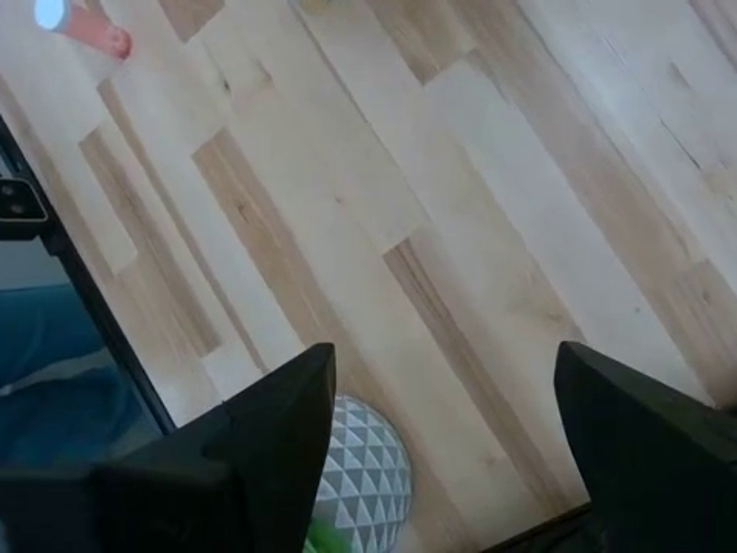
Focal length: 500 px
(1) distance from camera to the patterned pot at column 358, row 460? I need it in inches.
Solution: Looks like 11.6 in.
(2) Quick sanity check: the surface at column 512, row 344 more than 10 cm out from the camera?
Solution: Yes.
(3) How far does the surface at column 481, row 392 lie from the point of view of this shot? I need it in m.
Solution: I'd estimate 0.338 m.
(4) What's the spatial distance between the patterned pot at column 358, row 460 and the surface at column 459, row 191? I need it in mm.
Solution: 184 mm or so.
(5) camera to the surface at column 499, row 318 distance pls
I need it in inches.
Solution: Roughly 13.0 in.
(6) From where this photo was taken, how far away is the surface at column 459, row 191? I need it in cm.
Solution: Roughly 33.4 cm.
